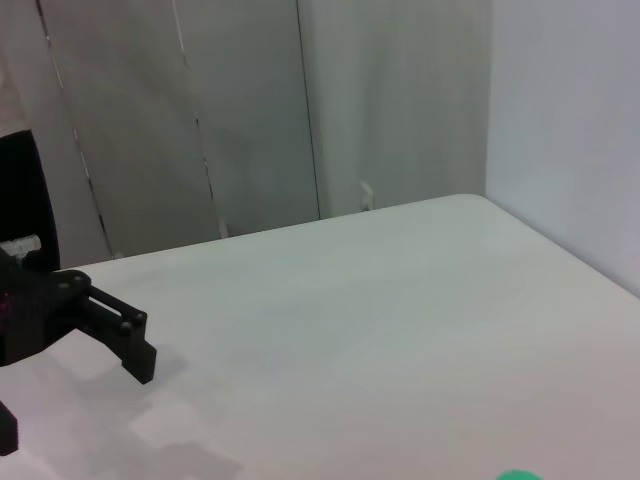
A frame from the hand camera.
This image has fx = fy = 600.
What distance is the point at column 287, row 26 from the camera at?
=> around 181.7 centimeters
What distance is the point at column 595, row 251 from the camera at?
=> around 58.9 centimeters
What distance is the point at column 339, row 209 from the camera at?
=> around 186.9 centimeters
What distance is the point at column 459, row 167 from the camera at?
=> around 110.7 centimeters
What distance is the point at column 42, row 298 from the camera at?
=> around 30.2 centimeters
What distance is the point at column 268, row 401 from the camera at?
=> around 46.7 centimeters
